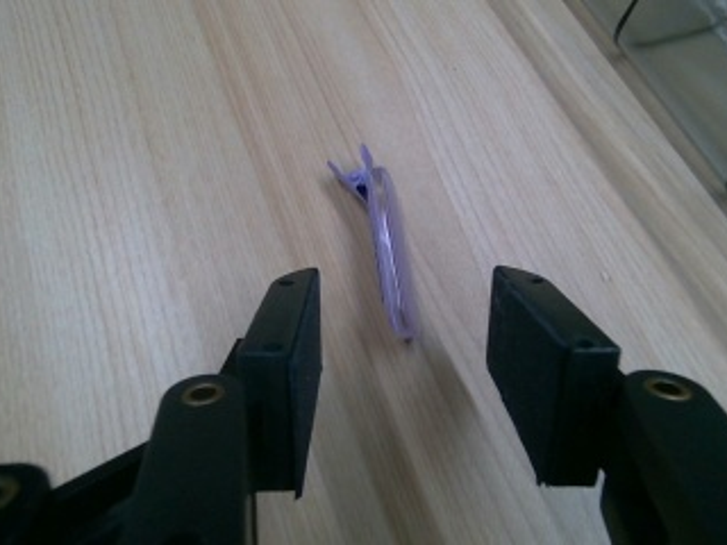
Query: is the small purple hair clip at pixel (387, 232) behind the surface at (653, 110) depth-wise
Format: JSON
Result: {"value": false}
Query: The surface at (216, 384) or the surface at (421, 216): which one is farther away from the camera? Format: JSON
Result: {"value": "surface at (421, 216)"}
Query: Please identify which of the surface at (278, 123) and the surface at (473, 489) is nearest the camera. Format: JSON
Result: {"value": "surface at (473, 489)"}
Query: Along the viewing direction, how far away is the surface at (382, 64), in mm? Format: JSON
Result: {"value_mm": 156}
